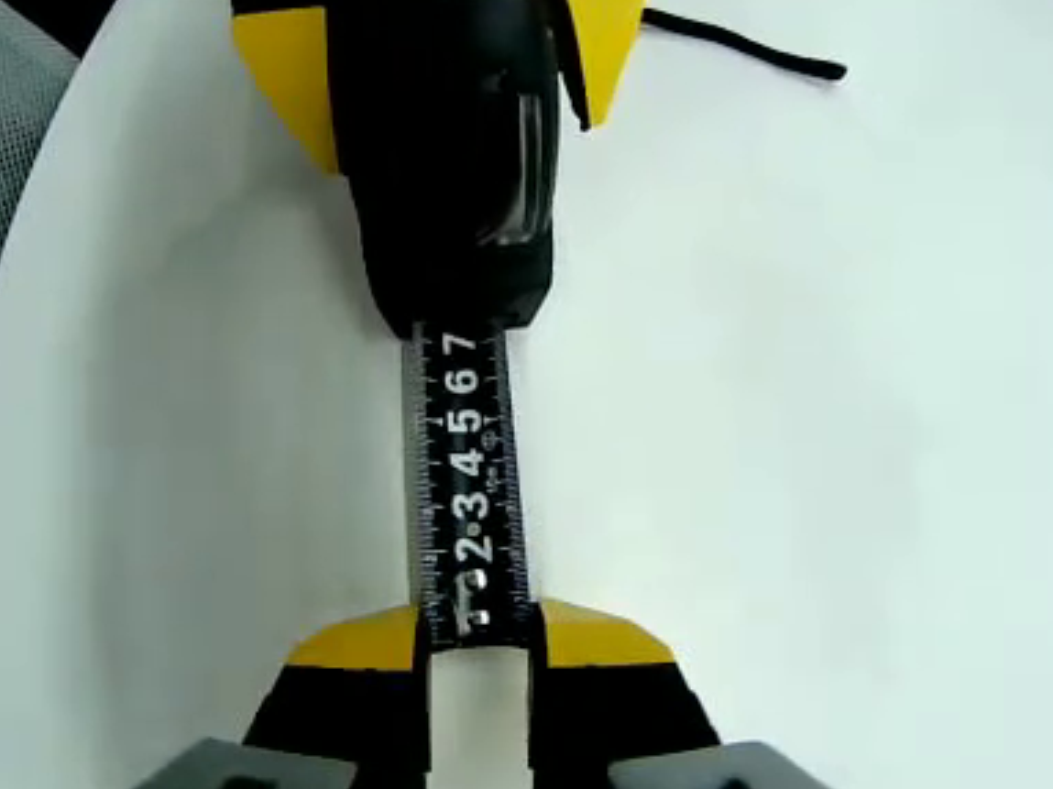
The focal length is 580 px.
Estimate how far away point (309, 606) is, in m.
0.125
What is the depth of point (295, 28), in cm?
10.7
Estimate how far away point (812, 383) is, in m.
0.145
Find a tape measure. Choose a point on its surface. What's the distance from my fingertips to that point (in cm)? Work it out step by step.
Where the fingertips would meet: at (502, 599), depth ≈ 12.5 cm
Tape measure: at (471, 570), depth ≈ 11.7 cm
Ahead = object depth - fingertip depth = 11.7 - 12.5 = -0.8 cm
Right of the fingertips ≈ -0.7 cm
Down from the fingertips ≈ -1.1 cm
Total distance = sqrt(ahead^2 + right^2 + down^2) = sqrt((-0.8)^2 + (-0.7)^2 + (-1.1)^2) = 1.5 cm
